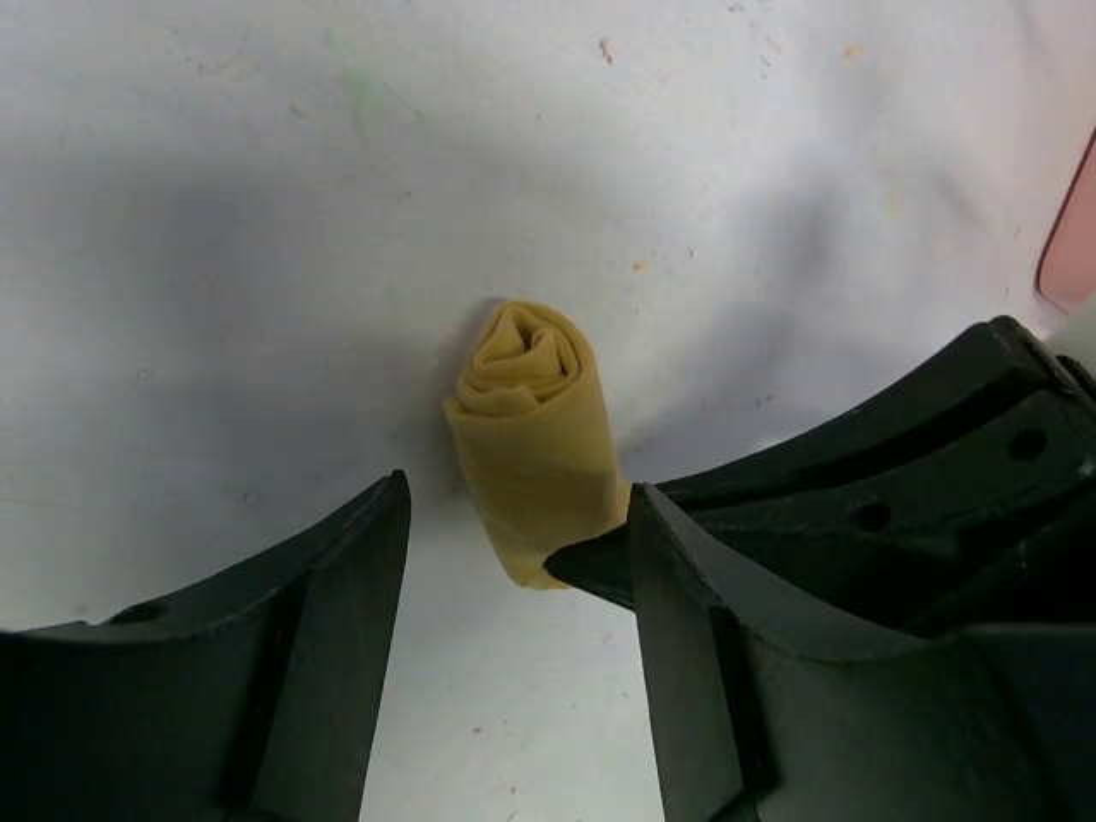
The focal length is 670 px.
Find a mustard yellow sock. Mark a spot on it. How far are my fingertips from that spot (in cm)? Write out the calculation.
Where the fingertips would meet: at (518, 495), depth ≈ 14.9 cm
Mustard yellow sock: at (526, 418), depth ≈ 14.0 cm
Ahead = object depth - fingertip depth = 14.0 - 14.9 = -0.9 cm
Right of the fingertips ≈ 0.2 cm
Down from the fingertips ≈ -1.7 cm
Straight-line distance = √(ahead² + right² + down²) = √((-0.9)² + 0.2² + (-1.7)²) = 1.9 cm
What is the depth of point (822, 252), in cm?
24.8
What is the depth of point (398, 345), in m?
0.153
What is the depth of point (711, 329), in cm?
22.2
